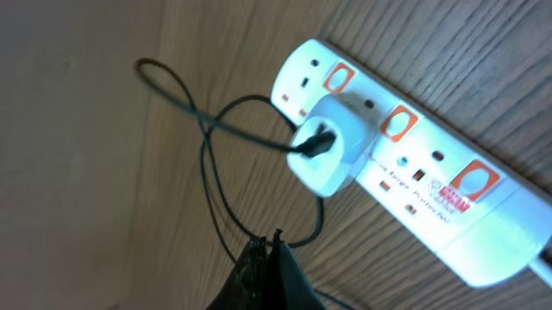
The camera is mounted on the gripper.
Give me the range from the camera to the plug at (334,136). Measure in inches.
=> 7.1 inches
What's the camera's distance to the socket strip at (472,209), in inches?
=> 6.6 inches
Is the plug at (334,136) small enough across to fit a 3 inches opening?
=> Yes
